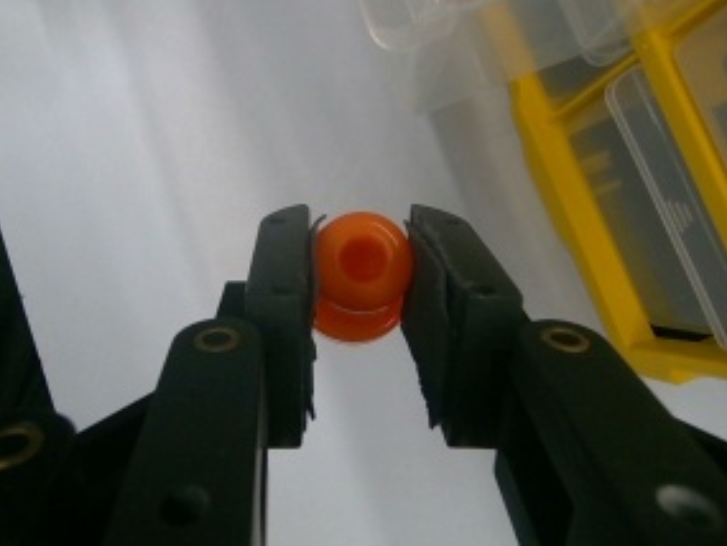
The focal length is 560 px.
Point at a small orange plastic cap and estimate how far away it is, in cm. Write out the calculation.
Position in the image: (363, 246)
Endpoints: (363, 213), (363, 340)
Span in the image = 340 − 213 = 127 px
True span ≈ 2.4 cm
Depth = focal length × true span / span in the image = 560 × 2.4 / 127 = 10.6 cm
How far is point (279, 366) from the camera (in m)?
0.080
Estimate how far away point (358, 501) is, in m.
0.298
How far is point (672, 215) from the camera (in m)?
0.212
